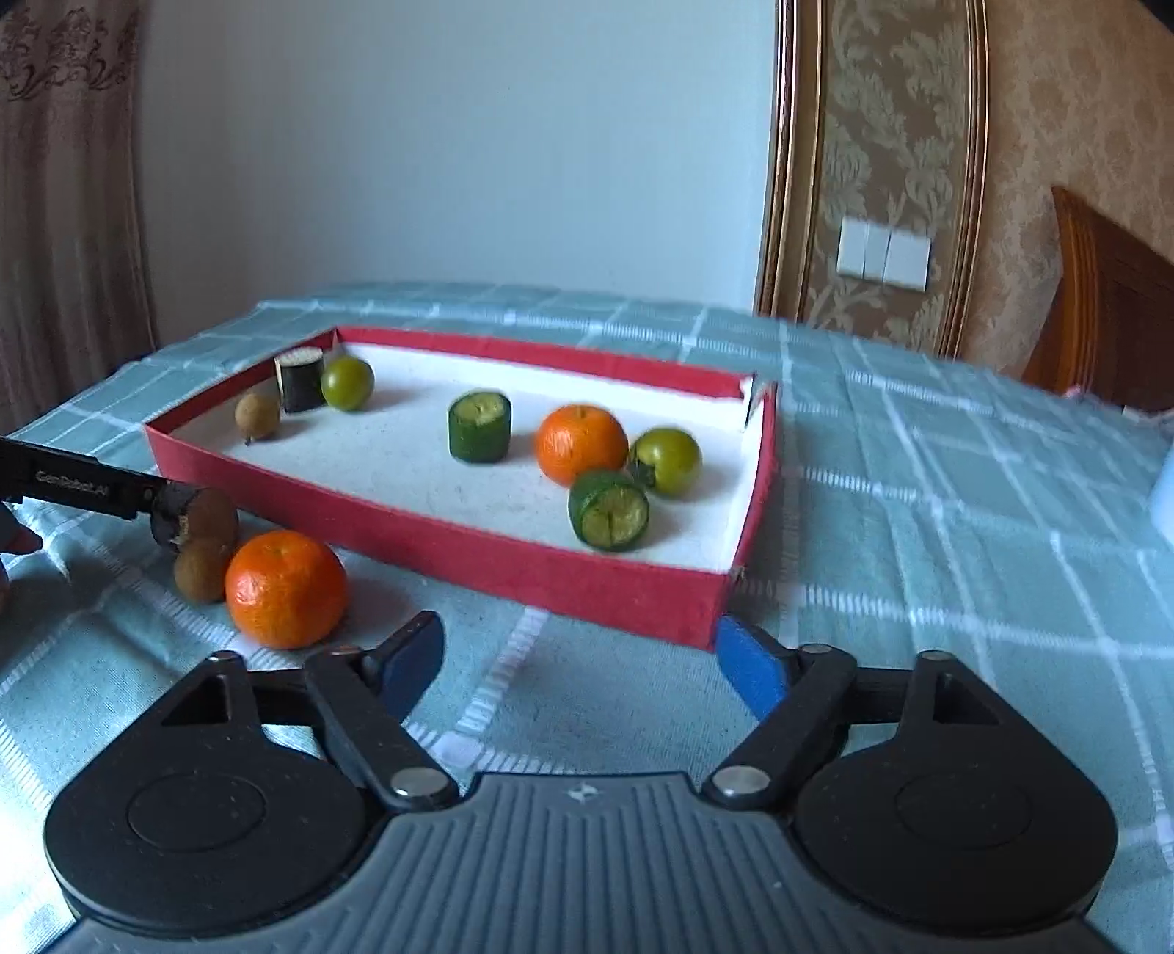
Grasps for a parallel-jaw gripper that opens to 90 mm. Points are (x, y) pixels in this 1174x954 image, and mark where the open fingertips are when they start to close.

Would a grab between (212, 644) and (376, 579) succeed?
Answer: Yes

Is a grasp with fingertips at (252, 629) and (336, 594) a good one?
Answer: No

